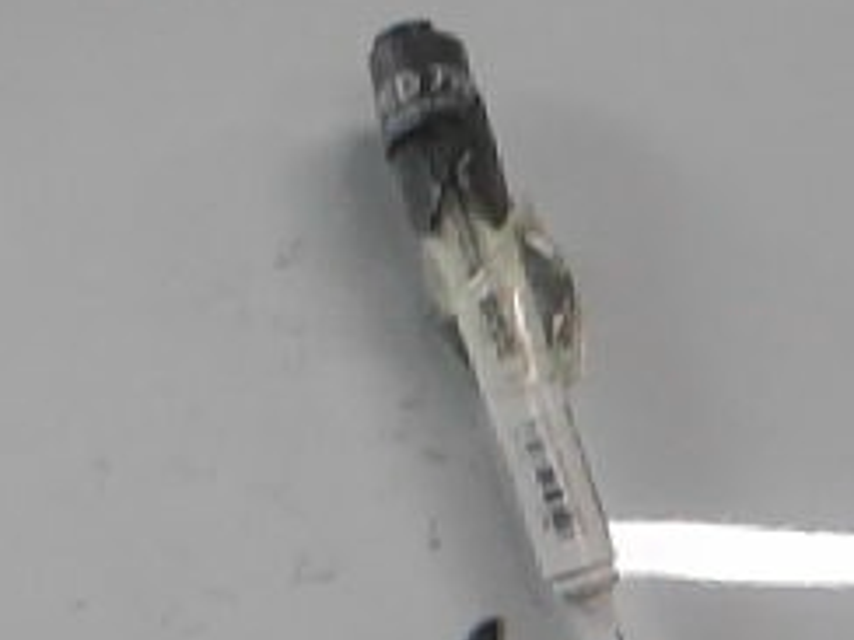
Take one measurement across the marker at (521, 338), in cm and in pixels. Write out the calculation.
Real span ≈ 11.2 cm
Edge pixels: (395, 30), (619, 577)
Span in the image = √((619 - 395)² + (577 - 30)²) = 591 px
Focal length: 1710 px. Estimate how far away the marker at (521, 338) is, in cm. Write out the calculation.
Distance from the camera = focal length × real span / span in the image = 1710 × 11.2 / 591 = 32.4 cm
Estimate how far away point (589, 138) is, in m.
0.352
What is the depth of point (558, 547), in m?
0.321
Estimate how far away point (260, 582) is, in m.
0.342
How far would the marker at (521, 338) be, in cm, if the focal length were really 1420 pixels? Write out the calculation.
Distance from the camera = focal length × real span / span in the image = 1420 × 11.2 / 591 = 26.9 cm
